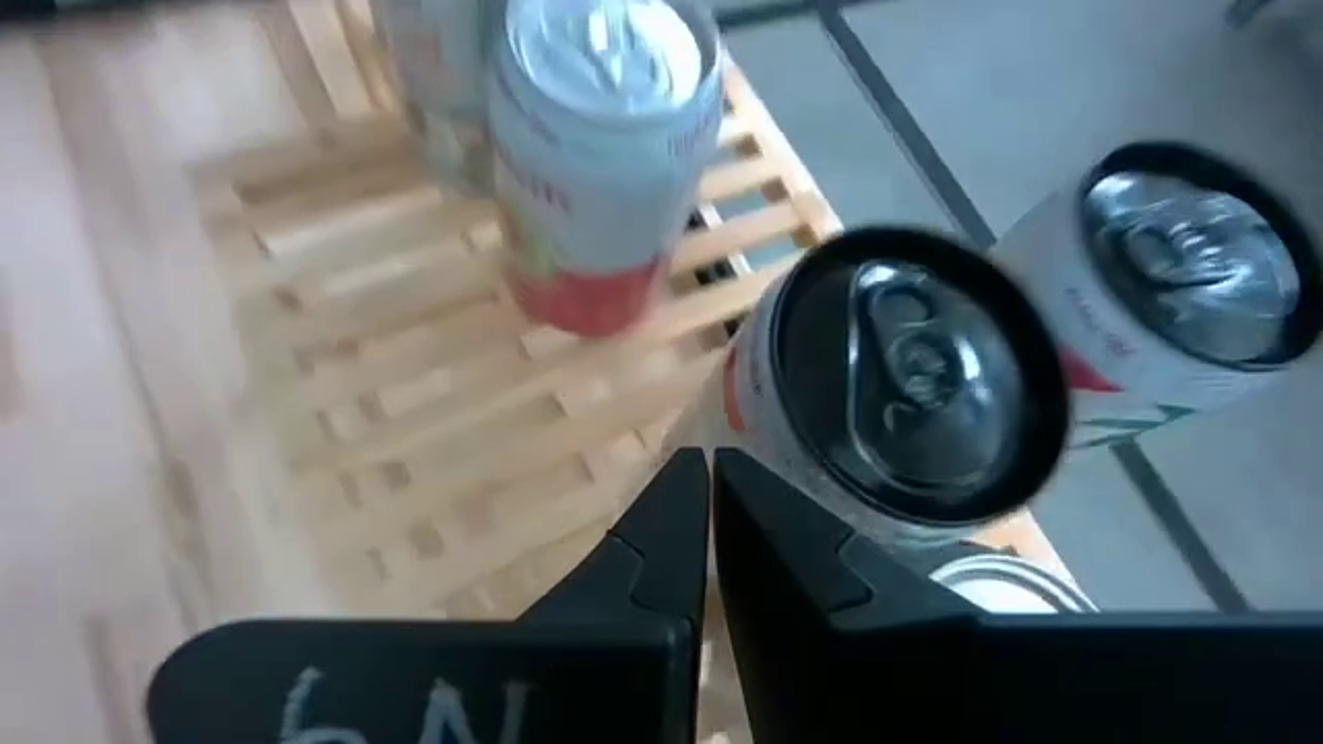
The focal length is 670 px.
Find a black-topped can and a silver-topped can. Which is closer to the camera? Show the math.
Black-topped can: pixel (889, 393), depth ≈ 11.0 cm
Silver-topped can: pixel (1160, 257), depth ≈ 13.2 cm
Depths: 11.0 < 13.2
Closer to the camera: black-topped can
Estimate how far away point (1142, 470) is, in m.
1.467
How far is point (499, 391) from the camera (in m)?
0.256
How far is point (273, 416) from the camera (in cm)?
24.0
